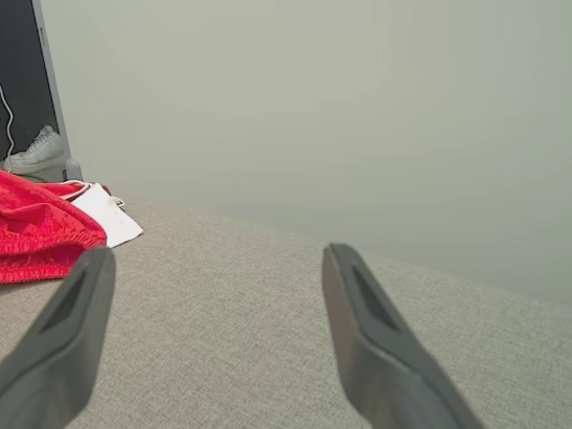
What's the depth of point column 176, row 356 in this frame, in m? 0.304
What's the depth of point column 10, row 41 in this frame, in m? 1.546
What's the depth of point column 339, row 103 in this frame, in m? 0.709
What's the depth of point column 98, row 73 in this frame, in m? 0.924
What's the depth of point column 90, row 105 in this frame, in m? 0.970
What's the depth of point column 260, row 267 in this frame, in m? 0.414
